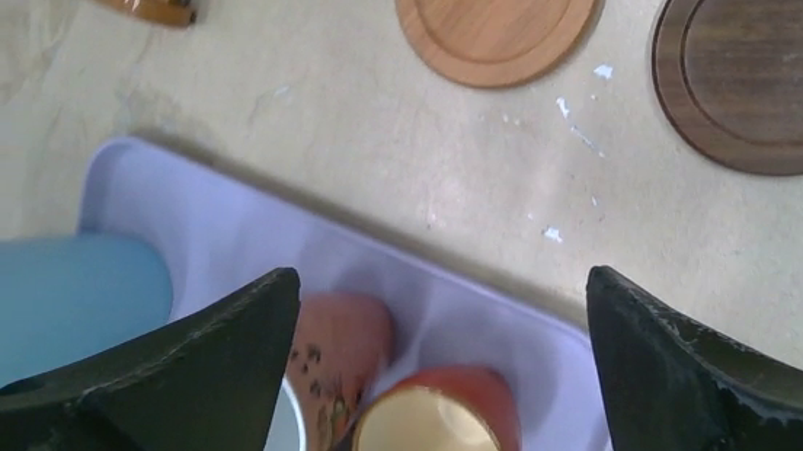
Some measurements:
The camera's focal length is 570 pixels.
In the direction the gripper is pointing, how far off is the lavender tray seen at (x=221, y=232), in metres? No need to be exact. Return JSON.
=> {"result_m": 0.10}
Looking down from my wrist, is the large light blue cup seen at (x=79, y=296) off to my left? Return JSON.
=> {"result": true}
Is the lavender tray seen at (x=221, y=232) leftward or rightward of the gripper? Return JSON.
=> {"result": "left"}
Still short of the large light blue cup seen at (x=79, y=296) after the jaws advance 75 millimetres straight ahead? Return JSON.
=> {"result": false}
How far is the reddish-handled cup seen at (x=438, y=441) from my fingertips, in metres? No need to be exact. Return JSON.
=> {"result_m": 0.14}
